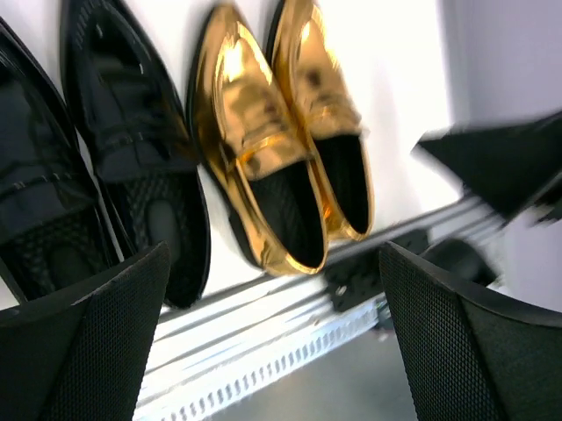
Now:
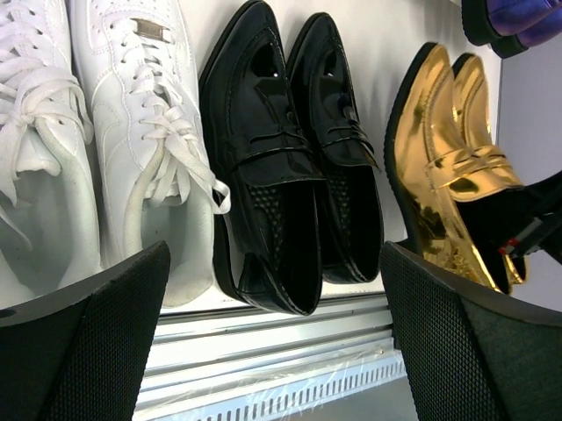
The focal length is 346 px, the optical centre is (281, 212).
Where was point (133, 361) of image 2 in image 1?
on the gripper
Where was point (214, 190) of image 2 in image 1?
out of view
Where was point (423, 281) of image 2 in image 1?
on the gripper
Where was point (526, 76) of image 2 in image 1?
out of view
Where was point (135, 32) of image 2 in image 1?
out of view
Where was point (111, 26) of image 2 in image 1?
out of view
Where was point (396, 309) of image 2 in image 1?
on the gripper
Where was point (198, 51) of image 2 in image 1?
out of view
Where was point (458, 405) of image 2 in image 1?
on the gripper
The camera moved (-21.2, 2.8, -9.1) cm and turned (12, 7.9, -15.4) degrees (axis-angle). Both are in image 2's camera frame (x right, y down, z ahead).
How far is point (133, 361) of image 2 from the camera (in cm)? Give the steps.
Same point in image 1: it moves with the camera, so can't triangulate
Estimated depth ~ 11.3 cm
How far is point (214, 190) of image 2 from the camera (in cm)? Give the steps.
Same point in image 1: out of view, so can't triangulate
Estimated depth ~ 27.5 cm
